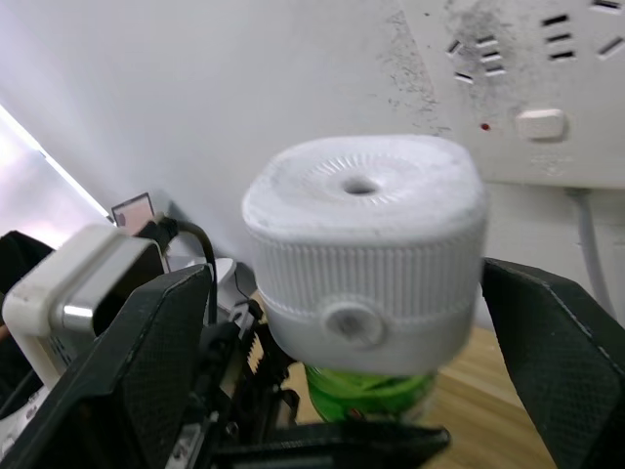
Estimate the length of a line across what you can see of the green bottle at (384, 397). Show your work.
Actual size ≈ 3.7 cm
Endpoints: (309, 393), (428, 400)
Apparent size = √((428 - 309)² + (400 - 393)²) = 119 px
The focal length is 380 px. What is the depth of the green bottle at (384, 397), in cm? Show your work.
Distance from the camera = focal length · actual size / apparent size = 380 · 3.7 / 119 = 11.8 cm
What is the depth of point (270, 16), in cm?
25.0
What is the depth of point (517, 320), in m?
0.08
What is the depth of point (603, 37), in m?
0.12
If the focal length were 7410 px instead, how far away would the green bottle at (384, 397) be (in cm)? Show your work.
Distance from the camera = focal length · actual size / apparent size = 7410 · 3.7 / 119 = 230.4 cm
